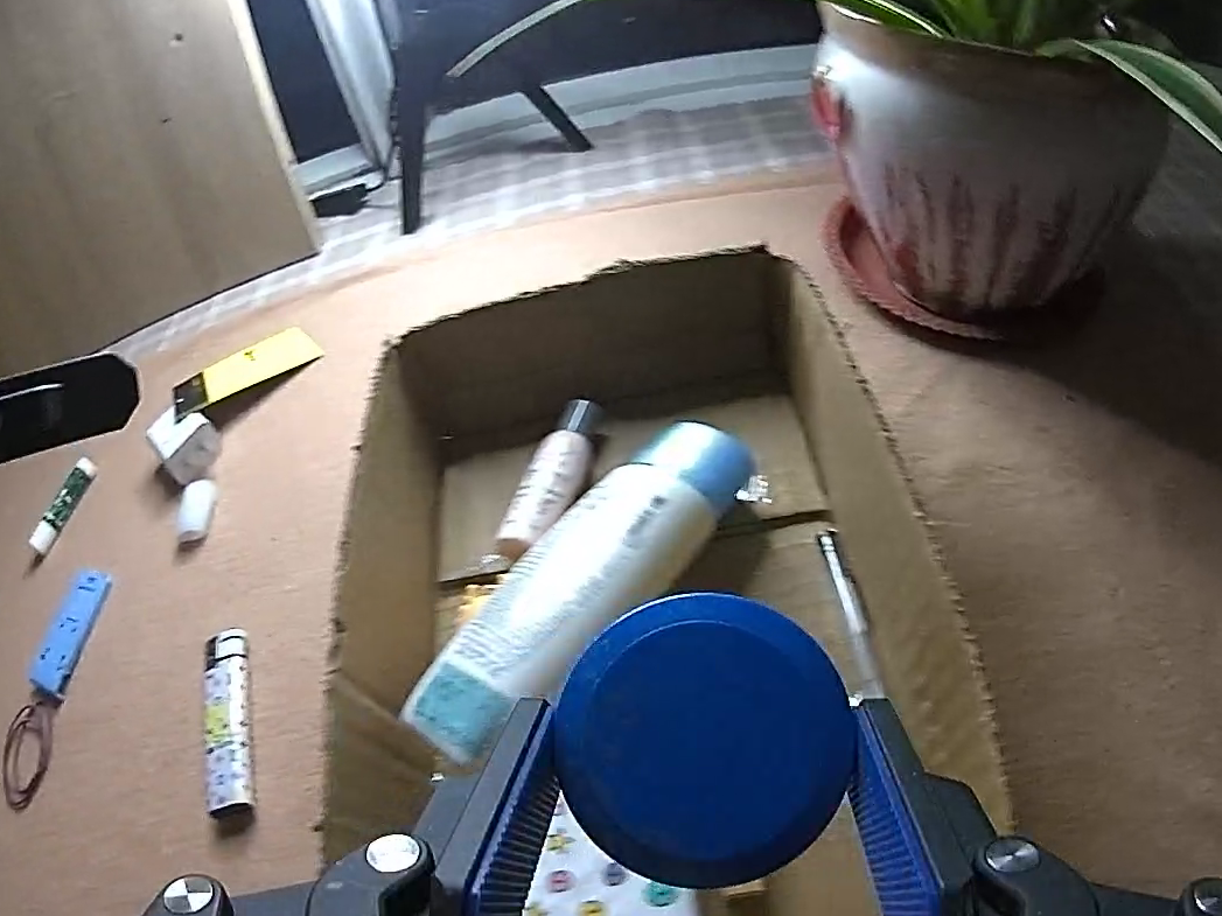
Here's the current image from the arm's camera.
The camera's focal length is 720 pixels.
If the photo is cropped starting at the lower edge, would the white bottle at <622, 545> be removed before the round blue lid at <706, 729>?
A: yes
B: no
B

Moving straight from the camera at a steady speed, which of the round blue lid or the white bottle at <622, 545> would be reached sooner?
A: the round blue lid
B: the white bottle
A

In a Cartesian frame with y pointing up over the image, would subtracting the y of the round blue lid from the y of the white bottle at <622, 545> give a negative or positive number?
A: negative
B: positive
B

